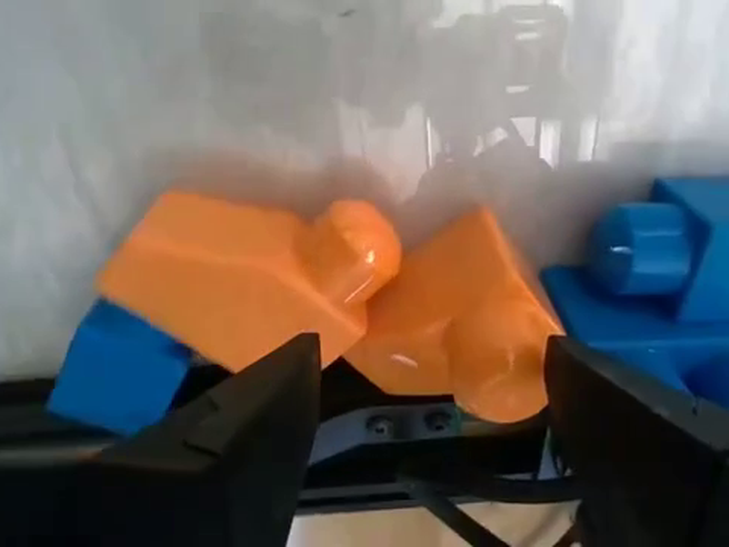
Query: To center the black frame rail @ [365, 433] on the gripper's axis, what sideways and vertical motion is required in inches?
Result: left: 0.8 inches, down: 2.2 inches
Query: Looking at the image, how far left or right of the fingertips is the table among blue blocks @ [713, 251] in inches?
Result: right: 2.8 inches
Query: Forward distance along the approach axis, fingertips to the table among blue blocks @ [713, 251] in inches?
Result: 1.0 inches
Query: I'd like to know the vertical offset, gripper frame, from my fingers' line to the table among blue blocks @ [713, 251]. Report lengths in inches.
Result: up: 0.6 inches
Query: how far away is the black frame rail @ [365, 433] from the camera in this shot
Report lengths in inches.
Result: 6.7 inches
